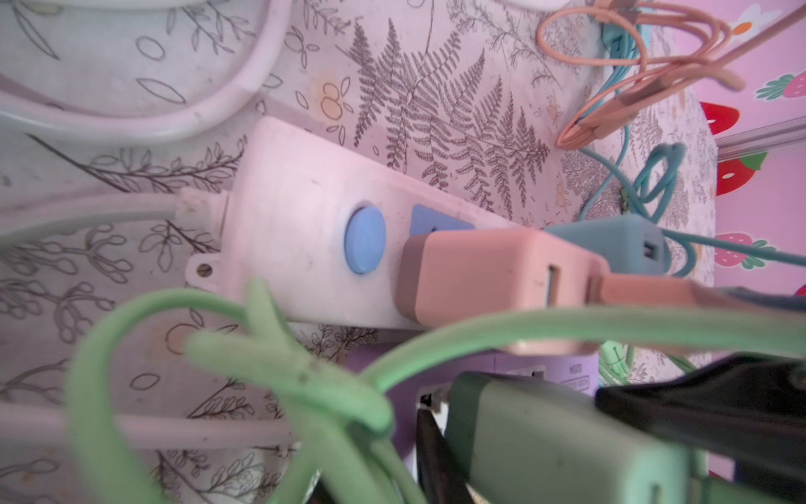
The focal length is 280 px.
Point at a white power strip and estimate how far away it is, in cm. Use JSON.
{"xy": [303, 182], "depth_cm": 7.7}
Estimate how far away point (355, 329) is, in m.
0.118
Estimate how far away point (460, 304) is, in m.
0.070
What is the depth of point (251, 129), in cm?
9.8
